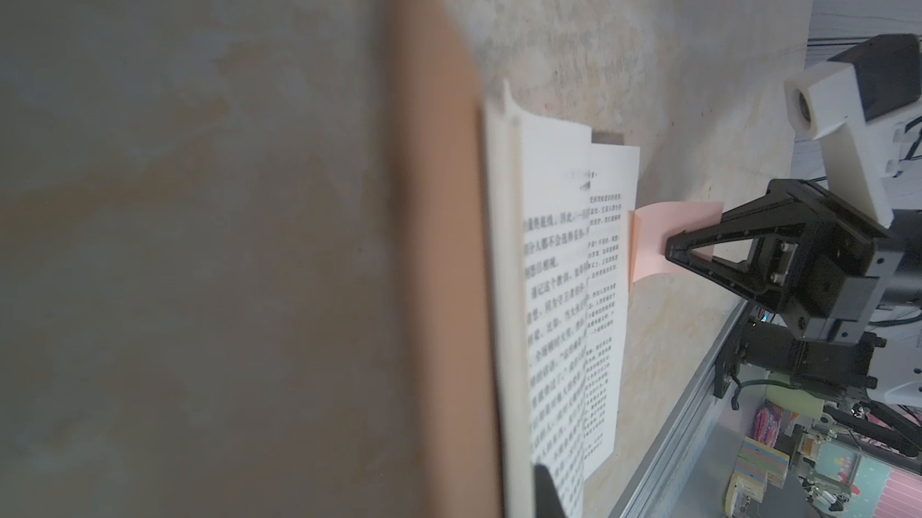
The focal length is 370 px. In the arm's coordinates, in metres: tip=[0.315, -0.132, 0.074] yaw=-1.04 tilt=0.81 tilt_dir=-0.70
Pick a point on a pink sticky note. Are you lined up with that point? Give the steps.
Pink sticky note: pixel (661, 236)
Spot straight below the gripper: (384, 374)
Error right in the picture ≈ 0.183 m
Error up in the picture ≈ 0.029 m
Picture right, in the arm's axes = (cos(yaw), sin(yaw)) = (cos(-1.04), sin(-1.04)) = (0.506, -0.862)
Picture up, in the arm's axes = (-sin(yaw), cos(yaw)) = (0.862, 0.506)
Move = error right · picture right + error up · picture up = 0.183 · (0.506, -0.862) + 0.029 · (0.862, 0.506) = (0.118, -0.143) m
Goal = tip + move = (0.315, -0.132) + (0.118, -0.143) = (0.433, -0.275) m
Length of the move = √(0.118² + (-0.143)²) = 0.185 m
Lined up (within 0.02 m)? 0.185 ≥ 0.02, so no
